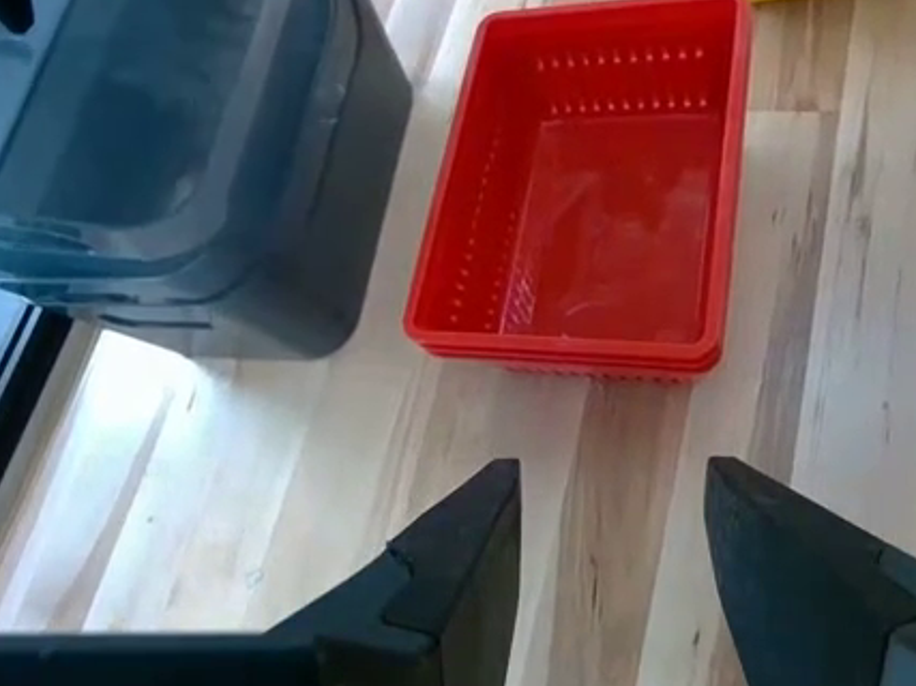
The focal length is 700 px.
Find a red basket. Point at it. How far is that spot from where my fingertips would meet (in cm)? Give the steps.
Where the fingertips would meet: pixel (622, 494), depth ≈ 11.0 cm
Red basket: pixel (580, 234), depth ≈ 32.5 cm
Ahead = object depth - fingertip depth = 32.5 - 11.0 = 21.5 cm
Right of the fingertips ≈ 0.0 cm
Down from the fingertips ≈ -8.4 cm
Straight-line distance = sqrt(ahead^2 + right^2 + down^2) = sqrt(21.5^2 + 0.0^2 + (-8.4)^2) = 23.1 cm
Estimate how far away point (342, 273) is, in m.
0.334
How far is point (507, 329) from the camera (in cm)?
31.8
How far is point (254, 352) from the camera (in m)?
0.338
